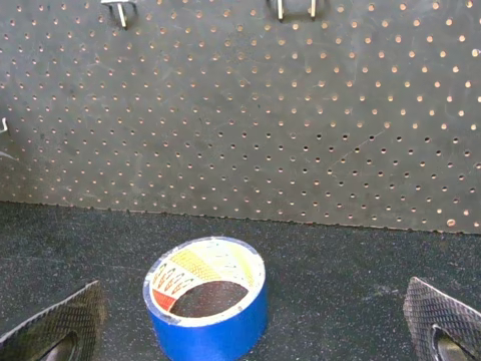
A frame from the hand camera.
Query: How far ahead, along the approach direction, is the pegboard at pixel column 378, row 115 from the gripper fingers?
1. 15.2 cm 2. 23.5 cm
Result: 2
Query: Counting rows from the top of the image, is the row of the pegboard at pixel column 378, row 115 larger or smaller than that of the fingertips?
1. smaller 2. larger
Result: 1
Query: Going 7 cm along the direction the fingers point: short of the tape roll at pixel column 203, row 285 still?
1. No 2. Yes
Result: 2
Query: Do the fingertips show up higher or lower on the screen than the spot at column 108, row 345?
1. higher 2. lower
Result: 1
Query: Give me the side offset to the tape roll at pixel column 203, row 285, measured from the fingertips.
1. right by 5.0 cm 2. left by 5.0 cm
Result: 2
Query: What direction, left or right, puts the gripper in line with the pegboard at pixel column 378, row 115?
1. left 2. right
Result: 2
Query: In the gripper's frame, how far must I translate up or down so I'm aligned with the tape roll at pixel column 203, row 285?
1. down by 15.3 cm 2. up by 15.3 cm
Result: 1
